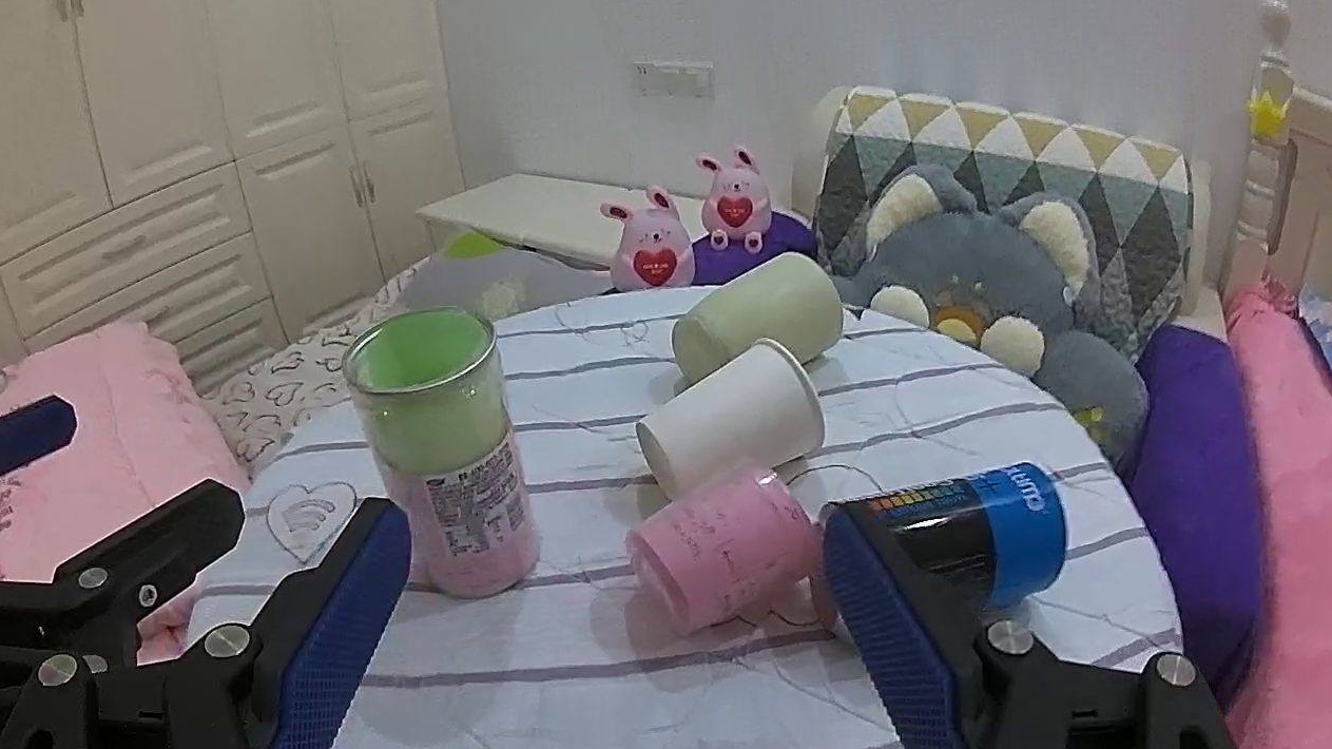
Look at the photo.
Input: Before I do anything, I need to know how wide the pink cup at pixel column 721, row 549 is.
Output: 7.5 cm.
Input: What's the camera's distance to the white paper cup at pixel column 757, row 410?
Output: 34.2 cm.
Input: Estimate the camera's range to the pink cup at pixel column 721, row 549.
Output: 26.2 cm.
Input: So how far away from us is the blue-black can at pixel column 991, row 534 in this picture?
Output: 23.6 cm.
